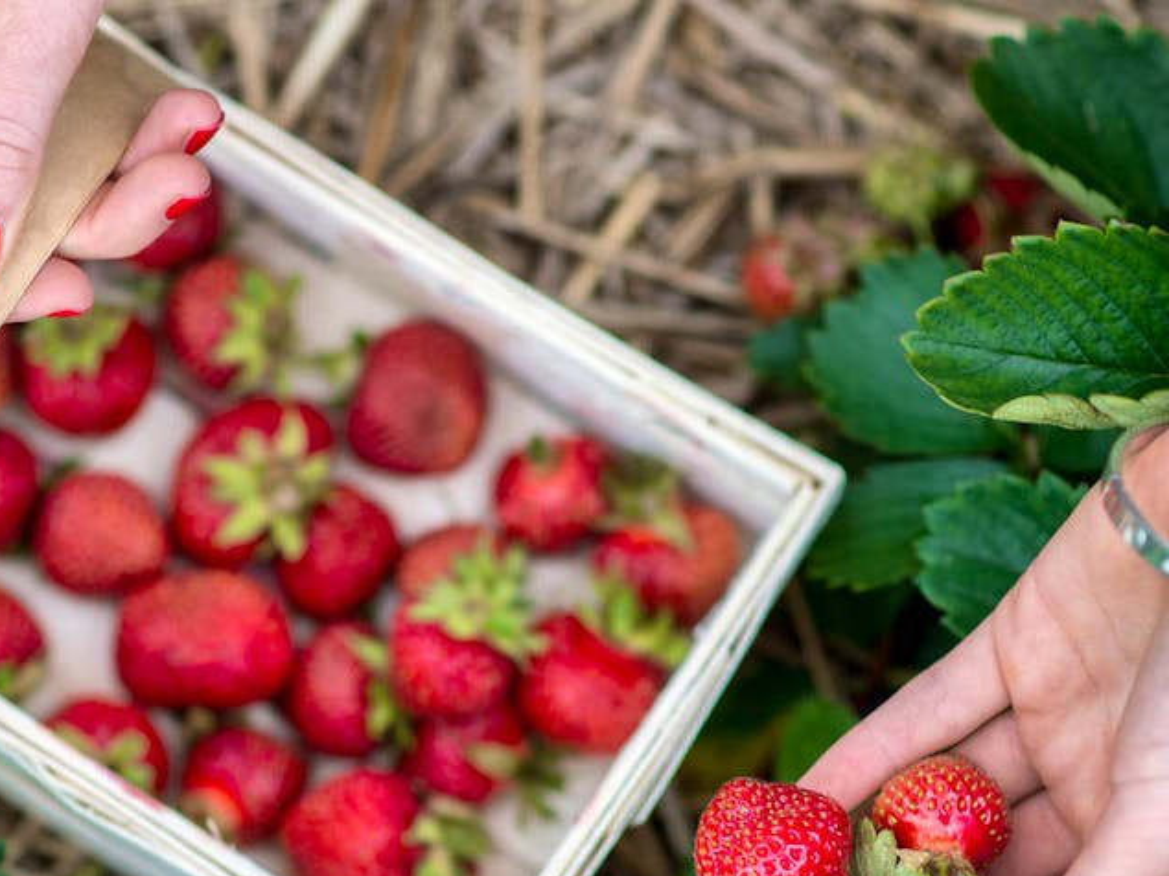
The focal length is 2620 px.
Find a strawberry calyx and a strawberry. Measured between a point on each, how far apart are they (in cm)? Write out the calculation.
Strawberry calyx: pixel (271, 486), depth ~ 59.5 cm
Strawberry: pixel (385, 858), depth ~ 57.1 cm
Difference in the image plane ~ 8.6 cm
Depth difference = 59.5 - 57.1 = 2.4 cm
Total distance = sqrt(difference in the image plane**2 + depth difference**2) = sqrt(8.6**2 + 2.4**2) = 8.9 cm
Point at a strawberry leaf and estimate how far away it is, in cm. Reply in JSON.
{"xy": [882, 367], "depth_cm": 58.8}
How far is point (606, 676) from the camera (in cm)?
57.9
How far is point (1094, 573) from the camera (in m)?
0.48
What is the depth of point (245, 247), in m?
0.63
